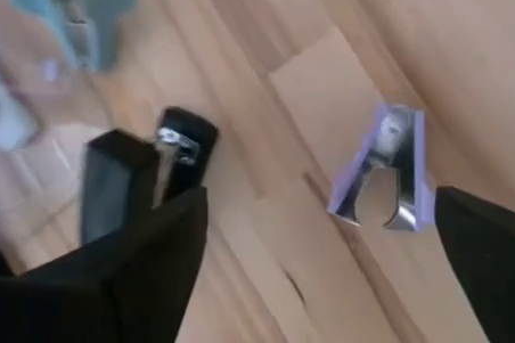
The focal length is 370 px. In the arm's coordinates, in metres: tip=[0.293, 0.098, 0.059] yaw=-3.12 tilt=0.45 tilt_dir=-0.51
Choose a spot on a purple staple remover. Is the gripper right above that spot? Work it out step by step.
Purple staple remover: pixel (394, 144)
Where the gripper would land: (366, 170)
Gap right in the picture ≈ 0.011 m
Gap up in the picture ≈ 0.012 m
Picture right, in the arm's axes = (cos(yaw), sin(yaw)) = (cos(-3.12), sin(-3.12)) = (-1.000, -0.022)
Picture up, in the arm's axes = (-sin(yaw), cos(yaw)) = (0.022, -1.000)
Move = gap right · picture right + gap up · picture up = 0.011 · (-1.000, -0.022) + 0.012 · (0.022, -1.000) = (-0.011, -0.012) m
Target = tip + move = (0.293, 0.098) + (-0.011, -0.012) = (0.282, 0.086) m
Length of the move = √((-0.011)² + (-0.012)²) = 0.016 m
Lined up (within 0.02 m)? 0.016 < 0.02, so yes
